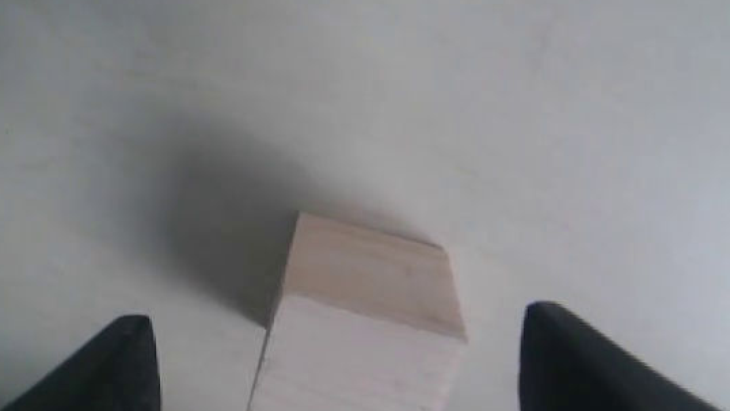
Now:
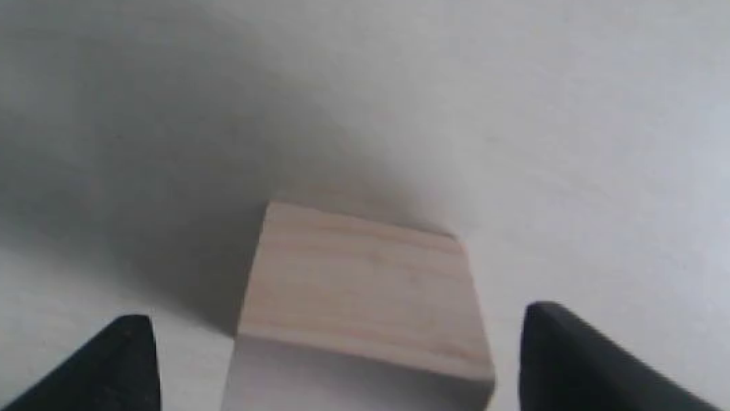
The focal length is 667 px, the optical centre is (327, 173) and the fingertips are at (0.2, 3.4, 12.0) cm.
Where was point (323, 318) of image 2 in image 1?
[343, 291]
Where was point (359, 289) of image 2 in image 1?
[368, 275]
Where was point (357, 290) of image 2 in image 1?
[367, 276]
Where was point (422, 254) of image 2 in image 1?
[415, 256]
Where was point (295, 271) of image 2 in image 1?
[321, 260]
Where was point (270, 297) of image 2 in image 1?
[304, 275]
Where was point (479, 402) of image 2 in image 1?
[457, 354]
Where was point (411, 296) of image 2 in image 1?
[407, 283]
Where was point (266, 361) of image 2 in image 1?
[302, 317]
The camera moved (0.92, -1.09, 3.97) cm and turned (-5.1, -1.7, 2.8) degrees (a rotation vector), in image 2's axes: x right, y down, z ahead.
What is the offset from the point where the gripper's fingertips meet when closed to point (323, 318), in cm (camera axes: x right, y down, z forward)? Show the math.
Match in image 1: (343, 291)
Lens distortion: small
With the camera's turn undone = (343, 291) rotated by (5.1, 1.7, -2.8) degrees = (367, 229)
Shift in y = 229 - 318 = -89 px
Pixels from centre = 229 - 173 = 56 px
Depth = (focal length × move down - pixels from centre × move ahead) / shift = (667 × (-1.09) - 56 × 3.97) / (-89) = (-727.03 - 222.32) / (-89) = -949.35 / (-89) = 10.7 cm
Right of the camera = (x - centre x) × depth / focal length = (323 - 327) × 10.7 / 667 = -0.1 cm
Down from the camera = (y - centre y) × depth / focal length = (318 - 173) × 10.7 / 667 = 2.3 cm
Offset = (right, down, depth) - fingertips = (-0.1, 2.3, 10.7) - (0.2, 3.4, 12.0) = (-0.3, -1.1, -1.3) cm
If I closed now, would that point be between the fingertips? maybe
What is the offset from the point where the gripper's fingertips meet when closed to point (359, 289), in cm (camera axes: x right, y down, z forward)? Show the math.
Match in image 1: (368, 275)
Lens distortion: small
With the camera's turn undone = (368, 275) rotated by (5.1, 1.7, -2.8) degrees = (391, 213)
Shift in y = 213 - 289 = -76 px
Pixels from centre = 213 - 173 = 40 px
Depth = (focal length × move down - pixels from centre × move ahead) / shift = (667 × (-1.09) - 40 × 3.97) / (-76) = (-727.03 - 158.8) / (-76) = -885.83 / (-76) = 11.7 cm
Right of the camera = (x - centre x) × depth / focal length = (359 - 327) × 11.7 / 667 = 0.6 cm
Down from the camera = (y - centre y) × depth / focal length = (289 - 173) × 11.7 / 667 = 2.0 cm
Offset = (right, down, depth) - fingertips = (0.6, 2.0, 11.7) - (0.2, 3.4, 12.0) = (0.4, -1.4, -0.3) cm
If I closed now, would that point be between the fingertips? maybe
